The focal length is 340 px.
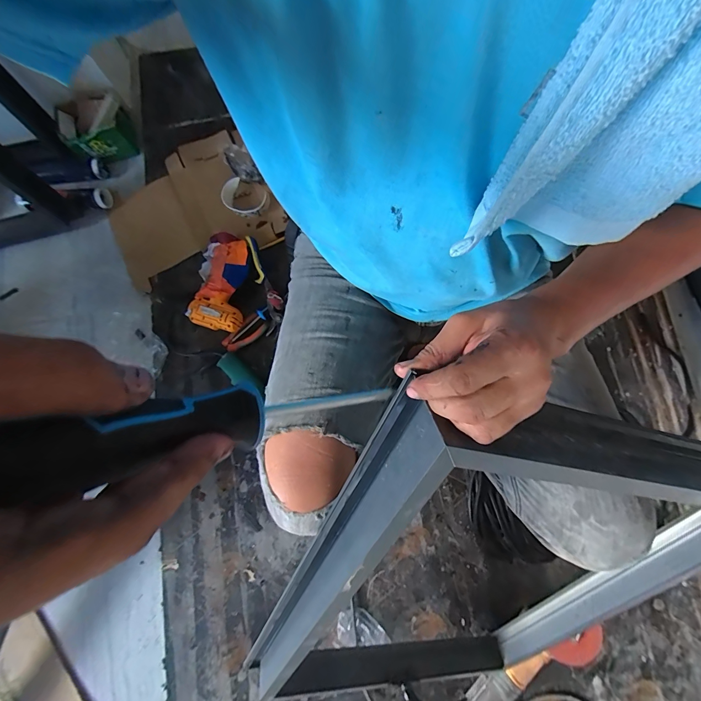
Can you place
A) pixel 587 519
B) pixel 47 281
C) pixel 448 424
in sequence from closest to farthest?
pixel 448 424 → pixel 587 519 → pixel 47 281

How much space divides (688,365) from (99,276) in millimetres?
1473

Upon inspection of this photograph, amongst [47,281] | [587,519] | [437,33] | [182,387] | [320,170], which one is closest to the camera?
[437,33]

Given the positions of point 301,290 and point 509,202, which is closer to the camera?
point 509,202

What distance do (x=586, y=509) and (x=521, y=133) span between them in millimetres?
345

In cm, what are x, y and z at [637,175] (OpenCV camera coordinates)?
(15.7, -9.6, 18.3)

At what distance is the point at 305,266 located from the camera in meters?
0.44

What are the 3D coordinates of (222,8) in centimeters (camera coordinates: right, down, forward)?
(-6.9, -18.5, 18.1)

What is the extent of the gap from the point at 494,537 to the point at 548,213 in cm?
70.0

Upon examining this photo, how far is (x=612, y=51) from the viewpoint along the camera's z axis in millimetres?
138

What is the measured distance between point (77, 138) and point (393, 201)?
96.9 cm

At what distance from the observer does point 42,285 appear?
2.750ft

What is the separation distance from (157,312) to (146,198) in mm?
292

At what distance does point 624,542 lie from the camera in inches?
12.60

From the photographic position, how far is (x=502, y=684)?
2.031 feet

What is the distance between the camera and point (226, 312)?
73.9 centimetres

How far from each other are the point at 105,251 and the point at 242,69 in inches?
35.93

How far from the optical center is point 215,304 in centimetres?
76.0

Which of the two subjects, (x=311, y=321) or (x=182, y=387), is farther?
(x=182, y=387)

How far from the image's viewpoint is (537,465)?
0.24m

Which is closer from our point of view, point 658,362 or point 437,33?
point 437,33

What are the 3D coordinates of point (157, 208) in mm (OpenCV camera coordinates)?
(-482, -355, 838)

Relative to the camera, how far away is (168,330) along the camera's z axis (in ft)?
2.66
